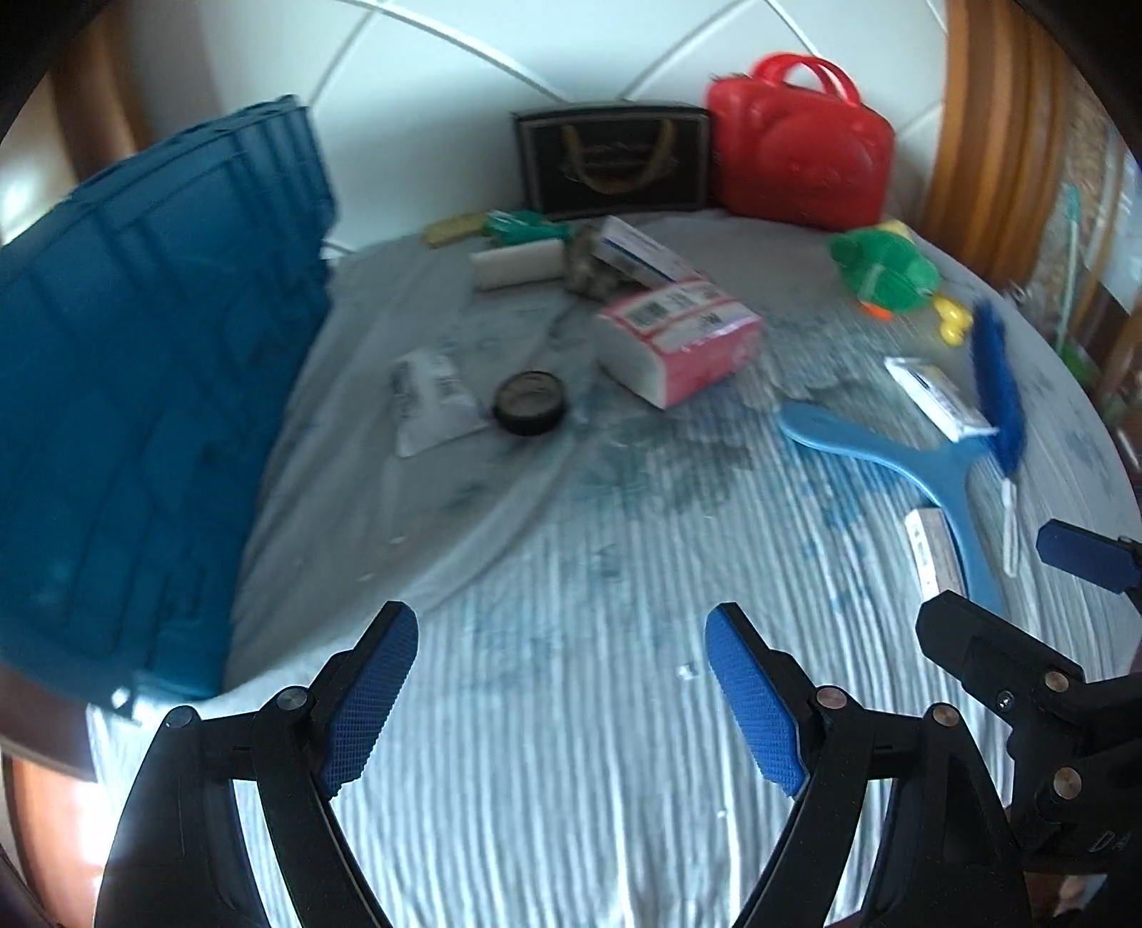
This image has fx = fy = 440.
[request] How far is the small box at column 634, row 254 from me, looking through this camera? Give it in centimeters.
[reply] 36.8 centimeters.
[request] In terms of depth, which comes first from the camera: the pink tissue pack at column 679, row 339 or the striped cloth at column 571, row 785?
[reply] The striped cloth is nearer the lens.
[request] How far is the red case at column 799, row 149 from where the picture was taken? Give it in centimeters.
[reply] 40.6 centimeters from the camera.
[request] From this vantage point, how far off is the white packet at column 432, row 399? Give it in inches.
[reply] The white packet at column 432, row 399 sits about 13.3 inches away.
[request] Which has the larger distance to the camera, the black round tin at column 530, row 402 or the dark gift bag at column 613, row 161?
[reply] That's the dark gift bag.
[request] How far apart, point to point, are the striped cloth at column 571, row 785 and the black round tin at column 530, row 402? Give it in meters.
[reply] Around 0.260 meters, point to point.
